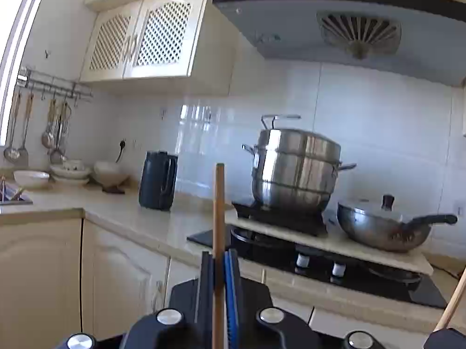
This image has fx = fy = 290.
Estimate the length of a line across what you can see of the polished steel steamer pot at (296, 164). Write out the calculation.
Physical size ≈ 28.0 cm
Opposite edges: (257, 143), (330, 195)
Size in the image = √((330 − 257)² + (195 − 143)²) = 90 px
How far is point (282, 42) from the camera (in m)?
1.020
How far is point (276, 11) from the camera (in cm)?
77.1
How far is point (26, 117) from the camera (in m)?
1.165
